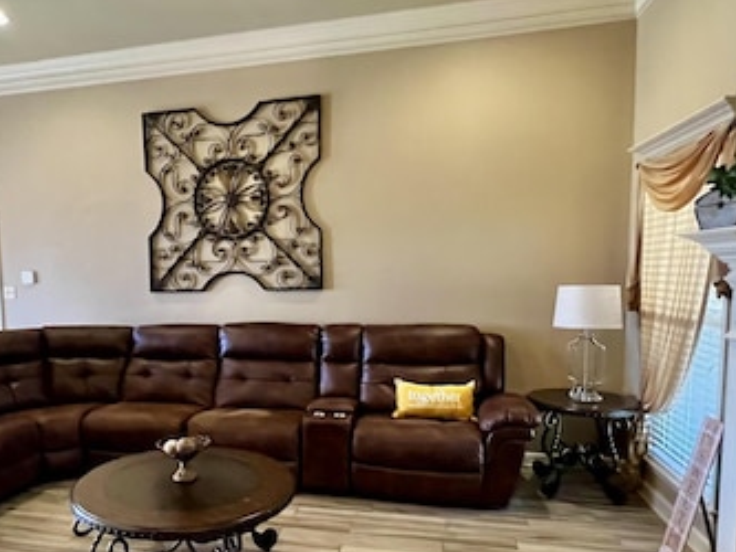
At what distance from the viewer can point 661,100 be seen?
3775mm

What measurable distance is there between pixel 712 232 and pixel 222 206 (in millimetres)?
3234

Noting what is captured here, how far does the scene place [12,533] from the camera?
8.94 ft

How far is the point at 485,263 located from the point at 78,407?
3.19 metres

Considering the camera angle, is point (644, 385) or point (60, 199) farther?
point (60, 199)

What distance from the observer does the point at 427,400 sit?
148 inches

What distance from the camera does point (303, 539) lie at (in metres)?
2.88

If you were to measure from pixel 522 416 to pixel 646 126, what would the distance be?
79.1 inches

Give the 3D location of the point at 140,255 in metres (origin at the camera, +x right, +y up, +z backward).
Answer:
(-1.98, 0.17, -4.60)

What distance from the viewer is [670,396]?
10.9 ft

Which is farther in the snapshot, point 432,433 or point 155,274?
point 155,274

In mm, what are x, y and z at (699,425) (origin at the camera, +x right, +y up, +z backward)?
(1651, -800, -3204)

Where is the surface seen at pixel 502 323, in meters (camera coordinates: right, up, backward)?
(0.92, -0.38, -4.34)

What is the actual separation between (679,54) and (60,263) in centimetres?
465

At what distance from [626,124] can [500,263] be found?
1.19m

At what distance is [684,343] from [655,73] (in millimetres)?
1680

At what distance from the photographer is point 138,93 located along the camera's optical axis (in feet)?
15.0

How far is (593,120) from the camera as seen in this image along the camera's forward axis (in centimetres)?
428

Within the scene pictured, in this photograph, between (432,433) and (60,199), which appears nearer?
(432,433)

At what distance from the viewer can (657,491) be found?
3533 millimetres

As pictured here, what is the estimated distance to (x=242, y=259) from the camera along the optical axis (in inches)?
177
